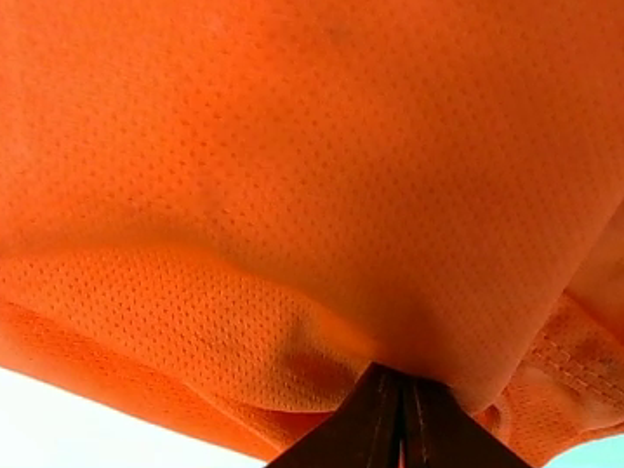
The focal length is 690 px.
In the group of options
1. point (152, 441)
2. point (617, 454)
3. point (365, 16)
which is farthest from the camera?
point (152, 441)

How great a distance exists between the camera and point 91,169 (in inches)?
4.45

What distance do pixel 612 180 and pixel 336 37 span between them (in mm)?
46

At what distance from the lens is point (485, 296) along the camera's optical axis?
0.11 m

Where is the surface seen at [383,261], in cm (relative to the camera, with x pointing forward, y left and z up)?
(10.9, -1.2, -0.4)

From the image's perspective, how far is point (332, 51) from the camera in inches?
3.80

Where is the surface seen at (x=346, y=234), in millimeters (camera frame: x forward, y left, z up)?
(108, -6, 0)

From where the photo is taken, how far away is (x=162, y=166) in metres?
0.11

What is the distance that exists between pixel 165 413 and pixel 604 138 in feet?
0.34

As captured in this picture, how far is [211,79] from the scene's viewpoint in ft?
0.34

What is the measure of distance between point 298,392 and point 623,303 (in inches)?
2.49

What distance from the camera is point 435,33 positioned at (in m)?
0.09

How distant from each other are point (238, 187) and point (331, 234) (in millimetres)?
16

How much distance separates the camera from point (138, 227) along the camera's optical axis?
11.8 cm

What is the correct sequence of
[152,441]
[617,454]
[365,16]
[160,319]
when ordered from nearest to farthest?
1. [365,16]
2. [160,319]
3. [617,454]
4. [152,441]

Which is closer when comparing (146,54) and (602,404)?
(146,54)

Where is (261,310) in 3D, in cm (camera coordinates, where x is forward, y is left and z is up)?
(12.2, 0.9, -1.4)

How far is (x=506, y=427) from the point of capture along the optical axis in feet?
0.45

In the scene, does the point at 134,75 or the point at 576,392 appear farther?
the point at 576,392

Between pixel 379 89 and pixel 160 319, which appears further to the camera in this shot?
pixel 160 319

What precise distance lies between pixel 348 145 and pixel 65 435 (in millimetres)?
126

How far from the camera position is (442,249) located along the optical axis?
0.351 ft
